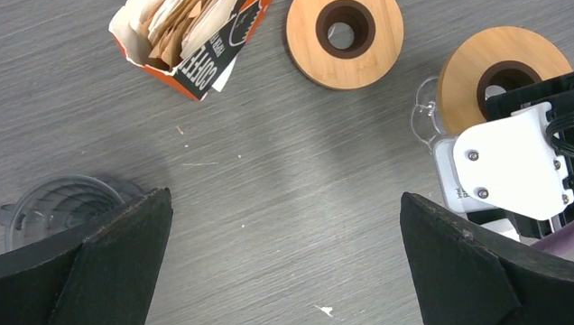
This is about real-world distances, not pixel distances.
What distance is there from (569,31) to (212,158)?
16.65 inches

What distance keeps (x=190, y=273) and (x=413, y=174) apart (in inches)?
10.21

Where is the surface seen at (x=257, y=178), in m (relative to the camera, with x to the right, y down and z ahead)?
(-0.031, 0.016, 0.413)

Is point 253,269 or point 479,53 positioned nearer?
point 479,53

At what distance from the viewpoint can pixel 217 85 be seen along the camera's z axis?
15.96 inches

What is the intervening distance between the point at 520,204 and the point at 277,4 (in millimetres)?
313

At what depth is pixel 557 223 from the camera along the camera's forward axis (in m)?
0.220

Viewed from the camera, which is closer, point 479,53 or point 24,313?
point 24,313

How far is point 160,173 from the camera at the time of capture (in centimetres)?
40.6

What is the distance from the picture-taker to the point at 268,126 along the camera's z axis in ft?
1.350

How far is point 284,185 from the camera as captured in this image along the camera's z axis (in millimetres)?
415

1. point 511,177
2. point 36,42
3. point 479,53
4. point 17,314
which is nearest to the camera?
point 17,314

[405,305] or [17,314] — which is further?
[405,305]

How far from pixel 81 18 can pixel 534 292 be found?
449mm

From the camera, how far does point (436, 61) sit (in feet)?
1.380

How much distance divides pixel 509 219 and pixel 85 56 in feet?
1.322

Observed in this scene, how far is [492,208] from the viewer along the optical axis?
0.203 meters

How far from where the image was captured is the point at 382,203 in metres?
0.422

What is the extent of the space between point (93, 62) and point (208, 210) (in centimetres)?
19.3

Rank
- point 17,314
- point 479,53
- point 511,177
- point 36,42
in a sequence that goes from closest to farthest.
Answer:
point 17,314 < point 511,177 < point 479,53 < point 36,42

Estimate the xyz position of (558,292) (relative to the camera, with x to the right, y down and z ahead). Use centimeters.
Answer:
(4.4, 2.1, 6.2)

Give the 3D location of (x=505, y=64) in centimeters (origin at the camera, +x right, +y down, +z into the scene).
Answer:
(18.4, -8.2, 32.1)

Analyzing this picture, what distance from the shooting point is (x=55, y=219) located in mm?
355
